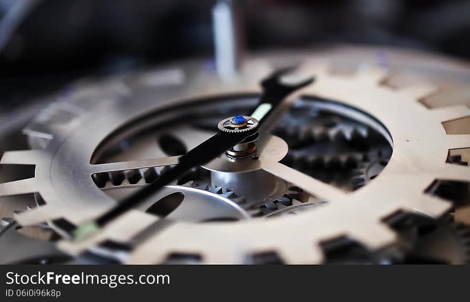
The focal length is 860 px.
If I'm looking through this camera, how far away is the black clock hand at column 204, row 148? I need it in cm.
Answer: 8.6cm from the camera.
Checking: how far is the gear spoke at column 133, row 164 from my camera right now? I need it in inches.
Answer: 3.5in or so.
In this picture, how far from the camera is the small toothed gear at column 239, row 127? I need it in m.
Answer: Estimated at 0.088m.
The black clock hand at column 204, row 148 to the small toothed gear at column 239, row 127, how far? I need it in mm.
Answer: My estimate is 5mm.
